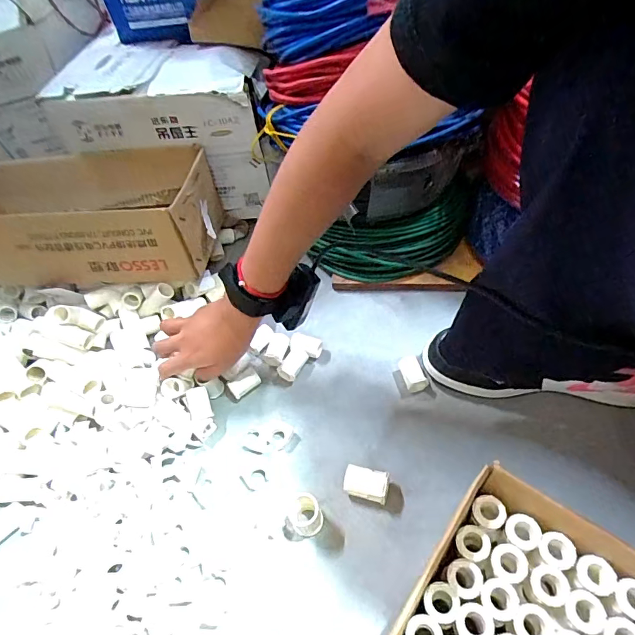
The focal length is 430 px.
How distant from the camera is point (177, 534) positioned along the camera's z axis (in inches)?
17.25

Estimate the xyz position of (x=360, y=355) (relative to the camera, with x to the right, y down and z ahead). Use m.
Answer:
(0.056, 0.050, 0.554)

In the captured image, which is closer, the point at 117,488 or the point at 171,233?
the point at 117,488

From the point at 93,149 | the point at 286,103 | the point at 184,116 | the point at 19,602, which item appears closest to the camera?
the point at 19,602

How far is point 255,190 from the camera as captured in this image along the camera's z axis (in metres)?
0.665

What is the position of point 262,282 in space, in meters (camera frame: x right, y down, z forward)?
(-0.052, -0.033, 0.402)

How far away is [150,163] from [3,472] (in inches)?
17.21

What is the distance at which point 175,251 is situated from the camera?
0.534 meters

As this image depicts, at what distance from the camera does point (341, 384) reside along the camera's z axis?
1.746 ft

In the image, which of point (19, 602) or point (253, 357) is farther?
point (253, 357)

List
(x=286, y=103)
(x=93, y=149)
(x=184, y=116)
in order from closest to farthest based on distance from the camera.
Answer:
(x=286, y=103), (x=184, y=116), (x=93, y=149)

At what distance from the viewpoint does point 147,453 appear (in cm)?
48.0

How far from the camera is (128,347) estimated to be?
0.561 metres

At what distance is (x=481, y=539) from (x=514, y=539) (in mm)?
26

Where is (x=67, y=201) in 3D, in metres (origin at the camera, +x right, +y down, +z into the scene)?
(-0.410, -0.191, 0.699)

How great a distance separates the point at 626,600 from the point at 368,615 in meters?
0.203

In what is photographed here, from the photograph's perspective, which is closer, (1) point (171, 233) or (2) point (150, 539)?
(2) point (150, 539)

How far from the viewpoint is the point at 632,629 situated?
0.986 feet

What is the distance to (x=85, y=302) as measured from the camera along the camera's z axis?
615mm

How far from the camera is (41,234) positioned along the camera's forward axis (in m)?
0.537

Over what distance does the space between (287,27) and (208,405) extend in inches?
17.12

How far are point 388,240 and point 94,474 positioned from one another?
45.3 cm

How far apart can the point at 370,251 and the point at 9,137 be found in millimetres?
720
